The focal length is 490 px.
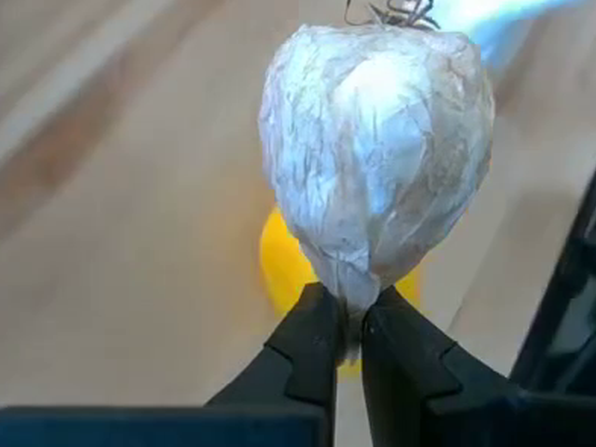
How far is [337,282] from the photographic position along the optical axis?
9.1 cm

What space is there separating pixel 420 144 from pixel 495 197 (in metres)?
0.199

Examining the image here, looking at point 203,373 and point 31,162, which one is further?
point 203,373

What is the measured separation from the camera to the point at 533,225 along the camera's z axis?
0.911 ft

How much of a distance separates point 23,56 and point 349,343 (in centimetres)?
12.9

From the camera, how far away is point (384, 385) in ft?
0.240

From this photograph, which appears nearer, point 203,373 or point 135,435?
point 135,435

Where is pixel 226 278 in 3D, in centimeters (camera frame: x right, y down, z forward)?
(-2.6, 2.0, 17.7)

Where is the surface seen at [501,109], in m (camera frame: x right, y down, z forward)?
(0.111, -0.062, 0.267)

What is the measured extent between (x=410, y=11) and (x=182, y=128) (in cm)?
12.8

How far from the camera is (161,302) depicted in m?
0.164

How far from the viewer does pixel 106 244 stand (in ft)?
0.512

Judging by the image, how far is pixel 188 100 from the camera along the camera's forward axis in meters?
0.173

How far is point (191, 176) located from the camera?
0.172 m

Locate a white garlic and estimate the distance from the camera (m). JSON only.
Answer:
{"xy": [375, 144], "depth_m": 0.080}

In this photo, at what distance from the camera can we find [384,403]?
0.242 feet

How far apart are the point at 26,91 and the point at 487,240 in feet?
0.709

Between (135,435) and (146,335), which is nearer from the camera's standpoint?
(135,435)
